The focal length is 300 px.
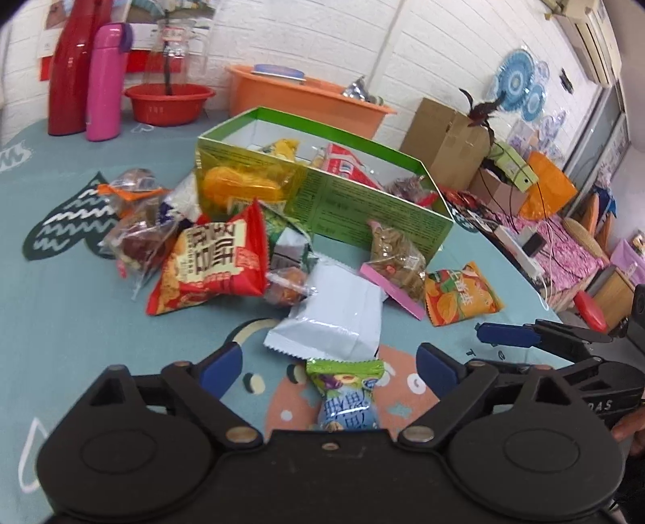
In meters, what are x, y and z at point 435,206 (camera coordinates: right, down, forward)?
(0.127, -0.085, 0.343)

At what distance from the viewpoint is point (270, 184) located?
0.811ft

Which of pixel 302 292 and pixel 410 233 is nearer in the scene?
pixel 302 292

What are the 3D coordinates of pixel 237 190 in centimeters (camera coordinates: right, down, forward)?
(-7.8, -7.1, 23.6)

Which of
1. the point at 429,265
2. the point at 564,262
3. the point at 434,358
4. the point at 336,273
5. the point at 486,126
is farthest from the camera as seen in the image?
the point at 564,262

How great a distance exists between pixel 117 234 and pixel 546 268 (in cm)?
100.9

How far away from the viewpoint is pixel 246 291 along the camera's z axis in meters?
0.177

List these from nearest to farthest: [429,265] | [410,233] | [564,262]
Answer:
[410,233] → [429,265] → [564,262]

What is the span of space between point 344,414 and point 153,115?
0.534 meters

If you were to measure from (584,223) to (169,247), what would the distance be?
2.978m

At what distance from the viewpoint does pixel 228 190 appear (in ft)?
0.776

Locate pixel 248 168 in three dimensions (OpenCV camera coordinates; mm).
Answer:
(-77, -100, 259)

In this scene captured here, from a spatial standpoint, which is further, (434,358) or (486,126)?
(486,126)

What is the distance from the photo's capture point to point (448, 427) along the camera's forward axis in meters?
0.060

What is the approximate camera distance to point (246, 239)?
0.192 meters

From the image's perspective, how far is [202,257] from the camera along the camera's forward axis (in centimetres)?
19.2

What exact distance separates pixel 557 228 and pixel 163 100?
1858mm

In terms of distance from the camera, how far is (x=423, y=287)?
0.260 meters

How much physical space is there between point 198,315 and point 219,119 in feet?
1.604

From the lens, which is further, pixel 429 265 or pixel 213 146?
pixel 429 265

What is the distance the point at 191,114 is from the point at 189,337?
0.457 metres

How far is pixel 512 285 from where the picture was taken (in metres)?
0.386

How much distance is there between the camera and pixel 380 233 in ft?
0.911
